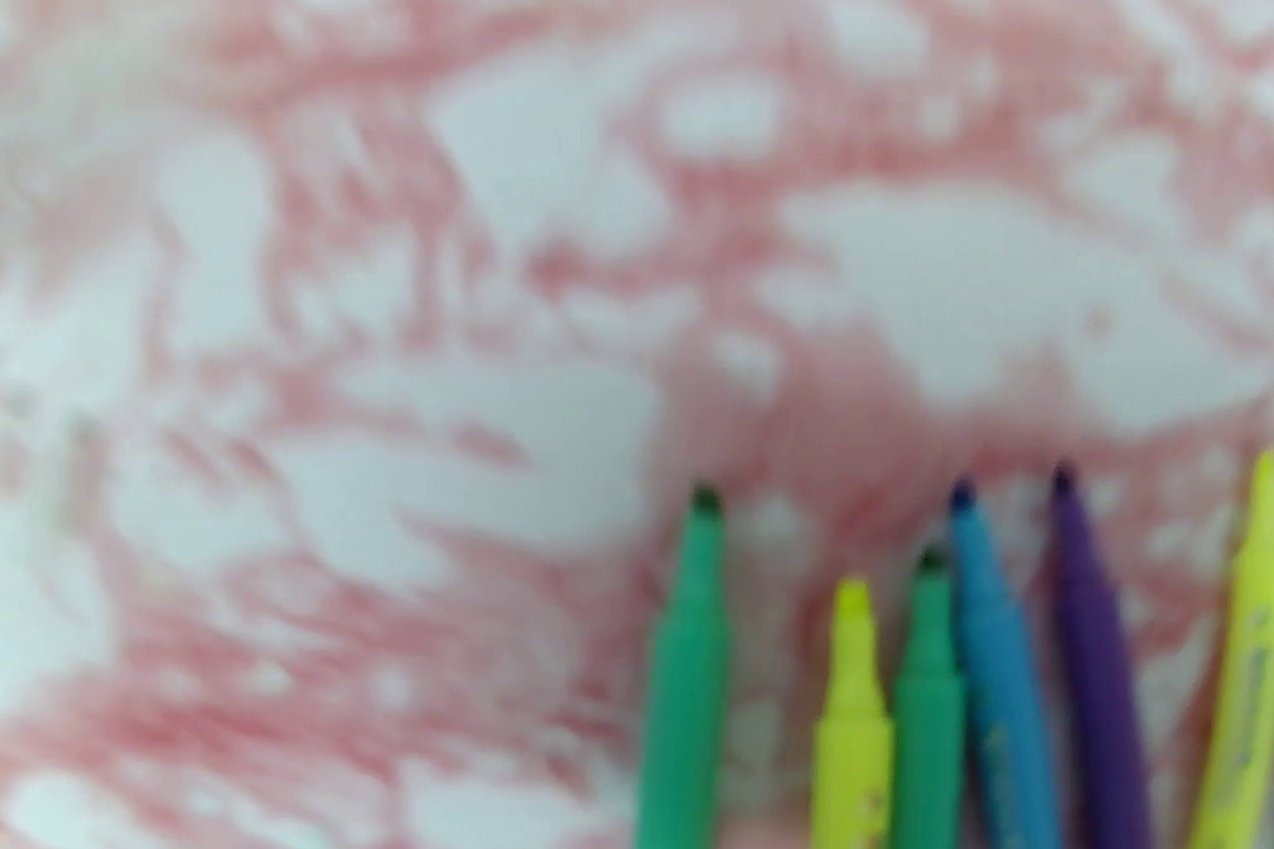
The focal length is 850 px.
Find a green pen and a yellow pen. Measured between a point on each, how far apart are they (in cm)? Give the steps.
Green pen: pixel (685, 708), depth ≈ 15.4 cm
Yellow pen: pixel (1263, 569), depth ≈ 14.4 cm
Gap across the image ≈ 13.4 cm
Depth gap = 15.4 − 14.4 = 1.0 cm
Distance = √(gap across the image² + depth gap²) = √(13.4² + 1.0²) = 13.4 cm
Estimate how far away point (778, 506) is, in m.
0.169
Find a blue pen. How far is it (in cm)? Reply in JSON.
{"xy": [994, 645], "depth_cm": 14.8}
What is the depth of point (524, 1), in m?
0.199
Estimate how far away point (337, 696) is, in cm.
17.3
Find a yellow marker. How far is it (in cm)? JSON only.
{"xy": [853, 731], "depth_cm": 14.9}
